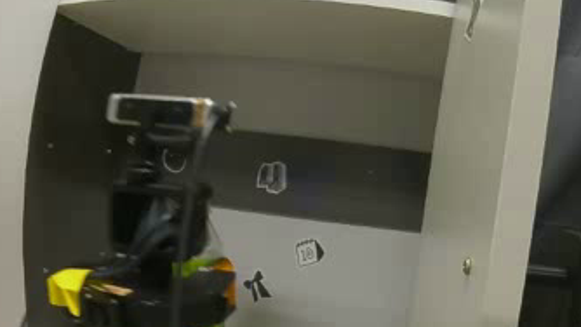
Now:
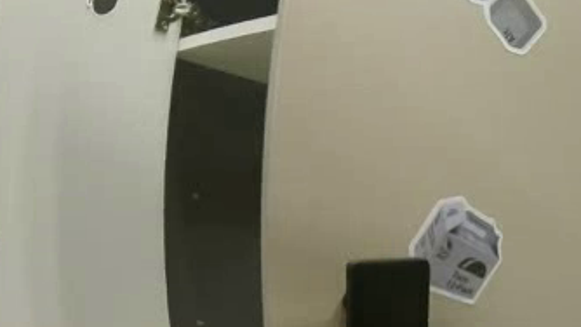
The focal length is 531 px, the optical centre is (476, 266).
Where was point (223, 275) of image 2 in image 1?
[64, 229]
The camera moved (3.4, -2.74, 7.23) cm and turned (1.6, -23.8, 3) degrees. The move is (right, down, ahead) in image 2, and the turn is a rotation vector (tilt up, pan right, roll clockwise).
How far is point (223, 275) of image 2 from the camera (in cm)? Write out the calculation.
Same point in image 1: (64, 229)
Lens distortion: too large to triangulate
Estimated depth ≈ 57.3 cm
